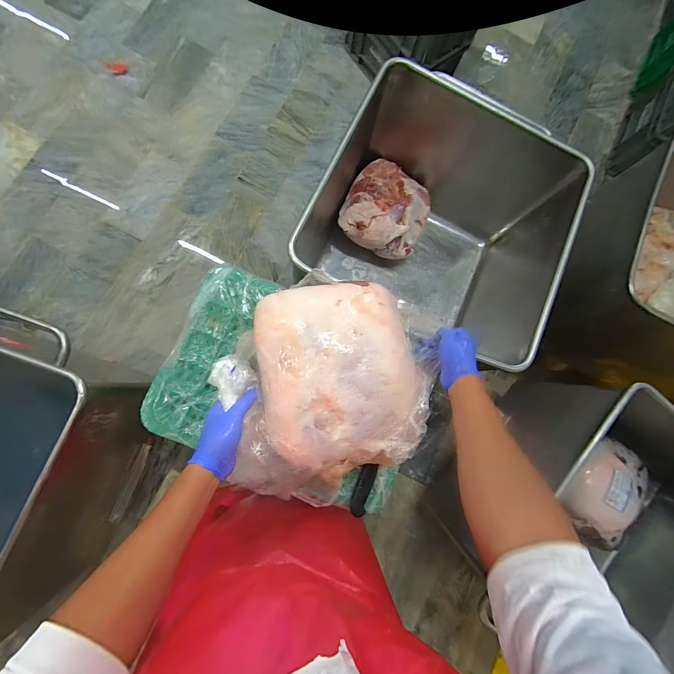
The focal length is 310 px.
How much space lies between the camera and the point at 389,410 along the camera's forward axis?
19.30 inches

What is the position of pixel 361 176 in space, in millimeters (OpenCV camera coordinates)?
(91, -595, 1131)

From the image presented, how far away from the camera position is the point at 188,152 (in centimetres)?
139.1

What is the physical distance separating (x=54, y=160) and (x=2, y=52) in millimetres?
496

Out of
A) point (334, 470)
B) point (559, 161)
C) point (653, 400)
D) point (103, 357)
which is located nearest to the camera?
point (334, 470)

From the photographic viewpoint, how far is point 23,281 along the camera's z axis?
1.270m

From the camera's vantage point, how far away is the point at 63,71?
1337 millimetres

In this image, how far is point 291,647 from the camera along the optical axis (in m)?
0.230

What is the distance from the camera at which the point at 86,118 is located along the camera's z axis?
4.392ft

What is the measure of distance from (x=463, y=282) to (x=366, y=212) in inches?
20.06

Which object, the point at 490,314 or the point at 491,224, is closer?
the point at 490,314

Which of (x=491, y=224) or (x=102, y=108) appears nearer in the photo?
(x=491, y=224)

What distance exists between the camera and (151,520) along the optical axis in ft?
1.234

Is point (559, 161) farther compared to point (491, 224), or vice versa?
point (491, 224)

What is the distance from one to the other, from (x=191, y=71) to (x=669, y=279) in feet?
6.886

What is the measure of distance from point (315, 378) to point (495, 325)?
2.493 ft

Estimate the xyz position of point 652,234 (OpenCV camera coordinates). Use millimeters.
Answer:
(1163, -376, 1126)

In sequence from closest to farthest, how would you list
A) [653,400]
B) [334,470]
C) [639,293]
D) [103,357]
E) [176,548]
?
[176,548]
[334,470]
[653,400]
[639,293]
[103,357]

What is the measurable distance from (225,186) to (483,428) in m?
1.461

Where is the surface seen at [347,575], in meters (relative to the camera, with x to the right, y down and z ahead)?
(0.015, 0.352, 0.451)

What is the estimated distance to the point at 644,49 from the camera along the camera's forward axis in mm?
1681

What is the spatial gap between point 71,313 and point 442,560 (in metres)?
1.831

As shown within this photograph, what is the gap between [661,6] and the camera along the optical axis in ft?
5.264
